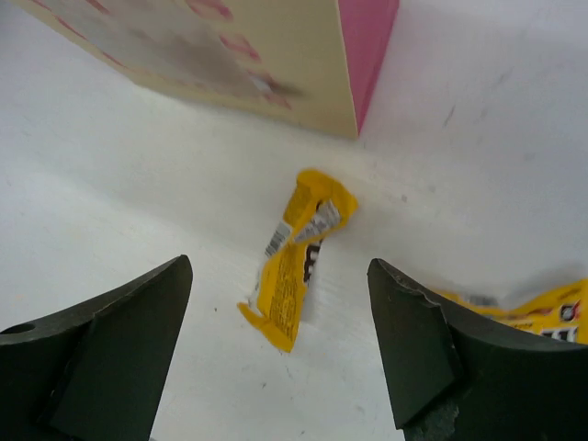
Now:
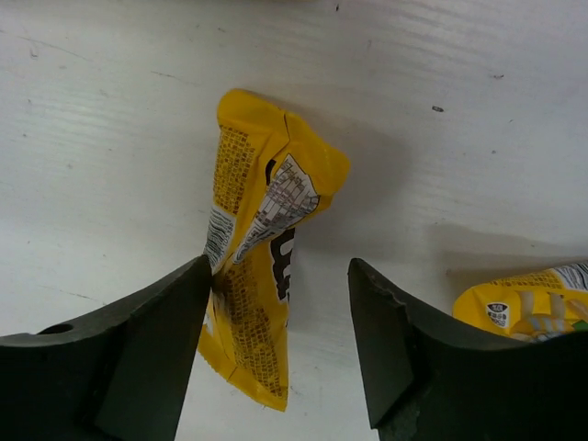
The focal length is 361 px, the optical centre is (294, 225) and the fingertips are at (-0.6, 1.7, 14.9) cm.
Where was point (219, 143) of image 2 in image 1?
[294, 191]
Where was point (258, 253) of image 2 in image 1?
[301, 247]
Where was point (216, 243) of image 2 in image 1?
[276, 243]
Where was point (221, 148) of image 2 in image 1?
[295, 193]
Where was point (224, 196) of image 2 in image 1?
[289, 216]
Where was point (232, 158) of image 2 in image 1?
[300, 198]
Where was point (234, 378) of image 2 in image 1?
[263, 328]
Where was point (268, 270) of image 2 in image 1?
[302, 262]
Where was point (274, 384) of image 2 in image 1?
[289, 329]
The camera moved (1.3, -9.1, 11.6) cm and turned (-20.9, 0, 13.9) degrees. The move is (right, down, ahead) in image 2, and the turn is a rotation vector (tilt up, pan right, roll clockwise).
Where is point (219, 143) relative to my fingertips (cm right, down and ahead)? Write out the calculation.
Same point in image 1: (294, 191)
Lens distortion: small
Corrected for the turn = (294, 191) rotated by (20.9, 0, -13.9) degrees = (268, 49)
Shift in y = 49 − 143 = -94 px
Pixels from centre = 49 − 225 = -176 px
Depth = (focal length × move down − pixels from centre × move ahead) / shift = (361 × (-9.1) − (-176) × 11.6) / (-94) = (-3285.1 − (-2041.6)) / (-94) = -1243.5 / (-94) = 13.2 cm
Right of the camera = (x − centre x) × depth / focal length = (219 − 294) × 13.2 / 361 = -2.7 cm
Down from the camera = (y − centre y) × depth / focal length = (143 − 225) × 13.2 / 361 = -3.0 cm
From the fingertips = (right, down, depth) − fingertips = (-2.7, -3.0, 13.2) − (-0.6, 1.7, 14.9) = (-2.1, -4.7, -1.7) cm
Is that point where the fingertips would close? no
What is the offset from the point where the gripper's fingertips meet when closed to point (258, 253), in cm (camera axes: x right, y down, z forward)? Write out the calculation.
Same point in image 1: (301, 247)
Lens distortion: small
Corrected for the turn = (301, 247) rotated by (20.9, 0, -13.9) degrees = (290, 111)
Shift in y = 111 − 253 = -142 px
Pixels from centre = 111 − 225 = -114 px
Depth = (focal length × move down − pixels from centre × move ahead) / shift = (361 × (-9.1) − (-114) × 11.6) / (-142) = (-3285.1 − (-1322.4)) / (-142) = -1962.7 / (-142) = 13.8 cm
Right of the camera = (x − centre x) × depth / focal length = (258 − 294) × 13.8 / 361 = -1.4 cm
Down from the camera = (y − centre y) × depth / focal length = (253 − 225) × 13.8 / 361 = 1.1 cm
From the fingertips = (right, down, depth) − fingertips = (-1.4, 1.1, 13.8) − (-0.6, 1.7, 14.9) = (-0.8, -0.6, -1.1) cm
Is that point where the fingertips would close? maybe
